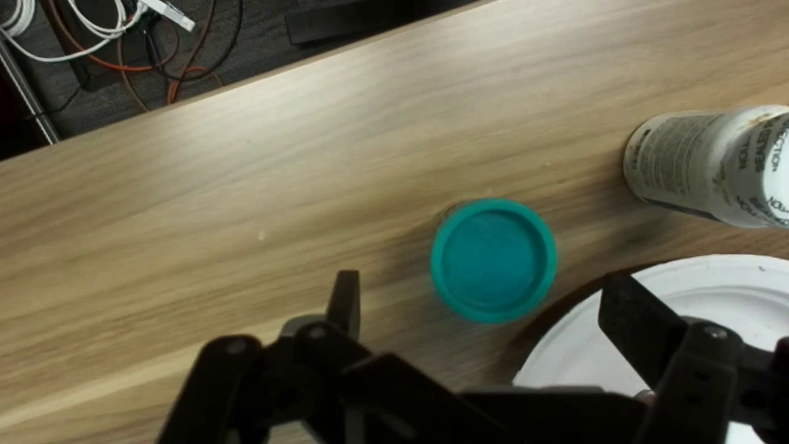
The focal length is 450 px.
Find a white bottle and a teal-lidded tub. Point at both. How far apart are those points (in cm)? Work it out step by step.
White bottle: pixel (696, 166), depth ≈ 17.5 cm
Teal-lidded tub: pixel (492, 263), depth ≈ 18.5 cm
Gap across the image ≈ 8.6 cm
Depth gap = 18.5 - 17.5 = 1.0 cm
Distance = √(gap across the image² + depth gap²) = √(8.6² + 1.0²) = 8.7 cm
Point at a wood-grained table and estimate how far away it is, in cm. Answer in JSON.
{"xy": [278, 185], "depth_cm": 22.9}
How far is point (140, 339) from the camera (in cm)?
24.2
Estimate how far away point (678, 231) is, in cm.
23.8
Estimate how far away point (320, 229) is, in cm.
23.3
